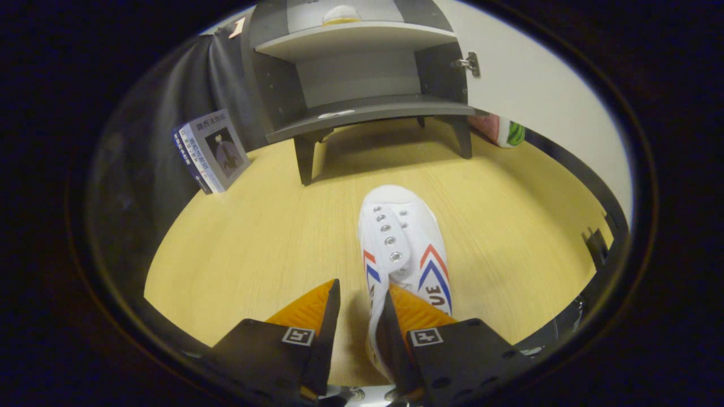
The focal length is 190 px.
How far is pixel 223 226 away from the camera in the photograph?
28.1 centimetres

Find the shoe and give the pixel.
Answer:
(403,243)

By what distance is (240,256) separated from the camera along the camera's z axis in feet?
0.72

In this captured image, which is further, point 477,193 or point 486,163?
point 486,163

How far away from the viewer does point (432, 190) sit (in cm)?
27.3

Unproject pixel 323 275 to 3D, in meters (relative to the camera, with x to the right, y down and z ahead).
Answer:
(-0.048, 0.081, 0.190)

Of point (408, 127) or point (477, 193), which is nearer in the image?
point (477, 193)

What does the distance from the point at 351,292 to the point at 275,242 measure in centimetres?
13.8

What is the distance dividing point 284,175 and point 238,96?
0.57 metres

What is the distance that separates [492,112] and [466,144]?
4.73 inches

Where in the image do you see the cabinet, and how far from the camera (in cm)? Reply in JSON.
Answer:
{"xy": [362, 85], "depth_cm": 41.1}

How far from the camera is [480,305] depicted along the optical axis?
13.4 cm

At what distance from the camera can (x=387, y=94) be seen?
440 millimetres

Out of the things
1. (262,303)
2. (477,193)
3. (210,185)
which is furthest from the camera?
(210,185)

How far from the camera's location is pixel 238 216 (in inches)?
11.73

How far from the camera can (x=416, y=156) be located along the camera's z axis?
1.188 ft

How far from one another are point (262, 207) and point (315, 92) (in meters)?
0.39

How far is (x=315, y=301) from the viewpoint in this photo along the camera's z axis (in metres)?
0.11

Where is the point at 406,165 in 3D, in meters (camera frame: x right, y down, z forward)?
(0.075, -0.098, 0.337)
